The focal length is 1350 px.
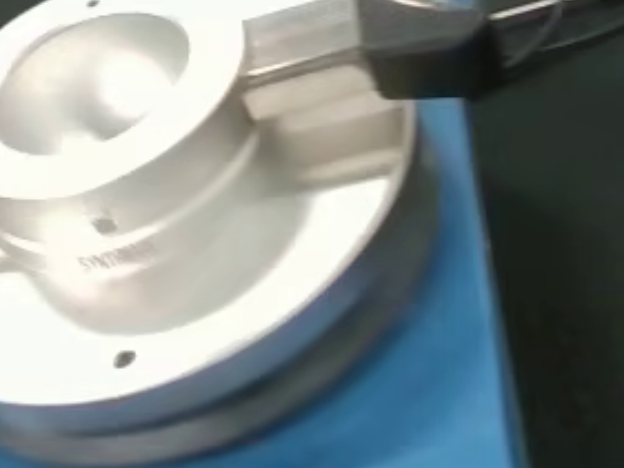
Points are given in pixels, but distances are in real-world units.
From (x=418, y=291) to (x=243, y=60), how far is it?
0.070 meters

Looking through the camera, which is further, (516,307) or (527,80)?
(527,80)

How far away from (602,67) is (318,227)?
18.4cm

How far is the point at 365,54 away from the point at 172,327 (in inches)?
2.94

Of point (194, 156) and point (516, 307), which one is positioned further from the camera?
point (516, 307)

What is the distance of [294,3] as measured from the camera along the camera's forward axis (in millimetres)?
351

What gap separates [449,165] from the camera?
13.98 inches

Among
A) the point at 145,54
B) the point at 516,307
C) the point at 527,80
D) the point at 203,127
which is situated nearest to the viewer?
the point at 203,127

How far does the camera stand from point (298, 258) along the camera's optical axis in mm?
300

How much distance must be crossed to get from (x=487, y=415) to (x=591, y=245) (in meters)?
0.117

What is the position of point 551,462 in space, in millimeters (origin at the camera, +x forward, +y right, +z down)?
(358, 61, 58)

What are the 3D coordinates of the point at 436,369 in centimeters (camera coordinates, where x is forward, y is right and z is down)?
(31.2, 2.8, 3.1)

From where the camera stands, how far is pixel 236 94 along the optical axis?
1.006ft

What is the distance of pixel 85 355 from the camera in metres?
0.298

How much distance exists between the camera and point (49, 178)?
30.0 cm

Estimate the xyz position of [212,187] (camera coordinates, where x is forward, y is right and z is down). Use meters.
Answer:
(0.307, -0.023, -0.011)

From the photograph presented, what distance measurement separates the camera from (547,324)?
0.387 metres

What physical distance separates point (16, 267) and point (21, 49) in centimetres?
5.6

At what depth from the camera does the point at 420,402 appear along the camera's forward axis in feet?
1.008

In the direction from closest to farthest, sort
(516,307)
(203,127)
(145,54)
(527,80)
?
(203,127), (145,54), (516,307), (527,80)

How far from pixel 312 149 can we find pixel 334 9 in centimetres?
3.4

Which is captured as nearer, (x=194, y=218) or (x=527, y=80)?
(x=194, y=218)

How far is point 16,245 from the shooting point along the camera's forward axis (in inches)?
12.39
